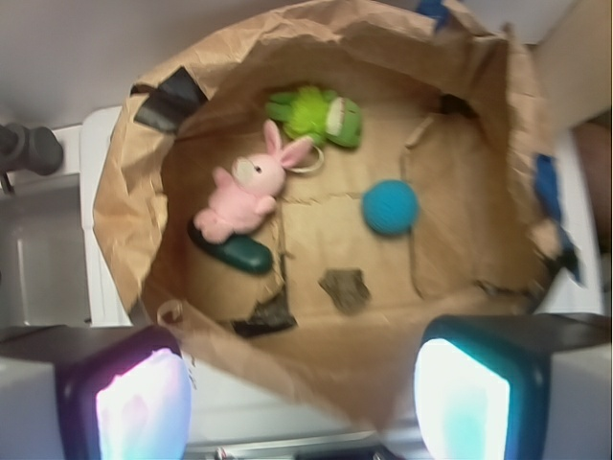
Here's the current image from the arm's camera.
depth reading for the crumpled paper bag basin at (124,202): 164 mm
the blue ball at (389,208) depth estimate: 221 mm
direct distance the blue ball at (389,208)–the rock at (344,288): 66 mm
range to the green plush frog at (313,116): 239 mm
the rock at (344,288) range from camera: 230 mm
